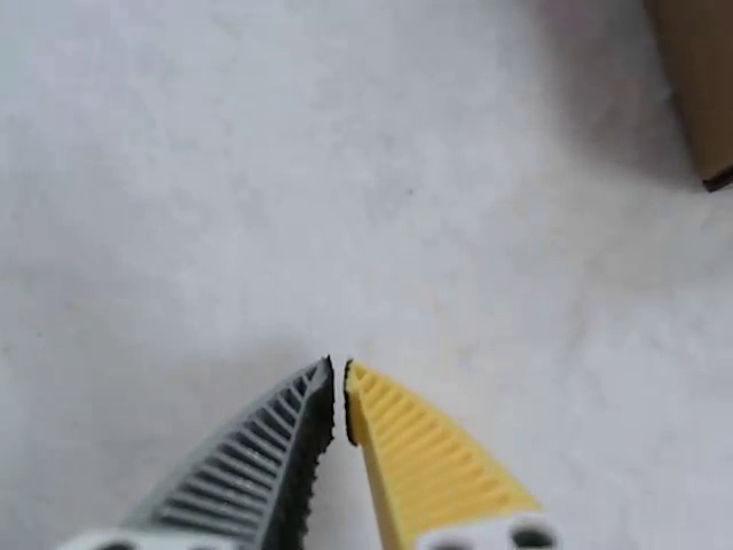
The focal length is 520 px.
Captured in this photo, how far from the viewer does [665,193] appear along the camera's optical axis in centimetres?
15.8

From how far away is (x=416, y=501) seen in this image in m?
0.09

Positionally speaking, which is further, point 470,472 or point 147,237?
point 147,237

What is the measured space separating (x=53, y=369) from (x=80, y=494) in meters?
0.04

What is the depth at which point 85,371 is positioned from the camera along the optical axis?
0.537 feet

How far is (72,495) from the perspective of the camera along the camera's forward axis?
159mm

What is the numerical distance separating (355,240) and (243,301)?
0.133ft

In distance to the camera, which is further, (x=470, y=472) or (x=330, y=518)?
(x=330, y=518)

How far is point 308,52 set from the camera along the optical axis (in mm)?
172

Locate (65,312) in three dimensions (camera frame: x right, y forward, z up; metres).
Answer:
(-0.097, 0.167, -0.011)

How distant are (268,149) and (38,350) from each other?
98mm

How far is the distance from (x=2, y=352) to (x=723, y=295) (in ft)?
0.73

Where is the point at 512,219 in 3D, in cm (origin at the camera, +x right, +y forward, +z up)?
(4.5, 16.0, 1.8)

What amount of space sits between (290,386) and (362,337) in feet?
0.15

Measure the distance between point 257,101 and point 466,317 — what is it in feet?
0.32

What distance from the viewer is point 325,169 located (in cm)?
16.7

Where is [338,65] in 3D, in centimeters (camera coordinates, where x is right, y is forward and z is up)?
(-0.9, 17.1, 7.0)

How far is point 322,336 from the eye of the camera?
159 mm

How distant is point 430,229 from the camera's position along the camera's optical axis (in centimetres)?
16.2

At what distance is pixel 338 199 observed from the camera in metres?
0.17

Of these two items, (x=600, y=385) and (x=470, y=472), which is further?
(x=600, y=385)
